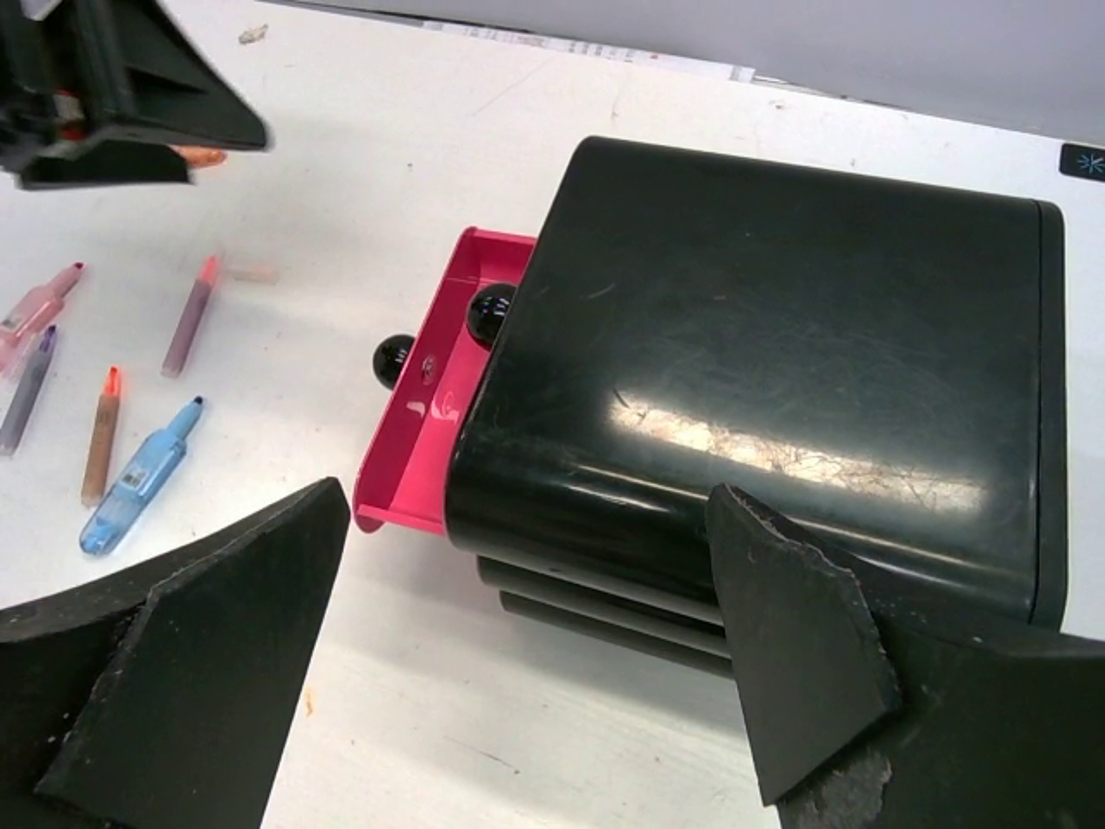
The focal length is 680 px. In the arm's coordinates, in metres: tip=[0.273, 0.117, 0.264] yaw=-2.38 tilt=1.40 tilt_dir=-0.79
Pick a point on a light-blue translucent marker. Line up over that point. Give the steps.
Light-blue translucent marker: pixel (163, 449)
Spot straight below the gripper: (589, 678)
Error right in the image ≈ -0.276 m
Error up in the image ≈ 0.141 m
Image right, in the arm's axes = (cos(yaw), sin(yaw)) = (cos(-2.38), sin(-2.38)) = (-0.724, -0.690)
Image up, in the arm's axes = (-sin(yaw), cos(yaw)) = (0.690, -0.724)
Move = error right · image right + error up · image up = -0.276 · (-0.724, -0.690) + 0.141 · (0.690, -0.724) = (0.297, 0.088) m
New position = tip + move = (0.273, 0.117) + (0.297, 0.088) = (0.570, 0.205) m
Distance to move = √(0.297² + 0.088²) = 0.310 m
Lined up before the move (within 0.02 m)? 0.310 ≥ 0.02, so no
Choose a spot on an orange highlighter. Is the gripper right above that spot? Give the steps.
Orange highlighter: pixel (97, 465)
Spot straight below the gripper: (589, 678)
Error right in the image ≈ -0.326 m
Error up in the image ≈ 0.135 m
Image right, in the arm's axes = (cos(yaw), sin(yaw)) = (cos(-2.38), sin(-2.38)) = (-0.724, -0.690)
Image up, in the arm's axes = (-sin(yaw), cos(yaw)) = (0.690, -0.724)
Move = error right · image right + error up · image up = -0.326 · (-0.724, -0.690) + 0.135 · (0.690, -0.724) = (0.329, 0.127) m
New position = tip + move = (0.273, 0.117) + (0.329, 0.127) = (0.602, 0.244) m
Distance to move = √(0.329² + 0.127²) = 0.353 m
Lined up (within 0.02 m)? 0.353 ≥ 0.02, so no
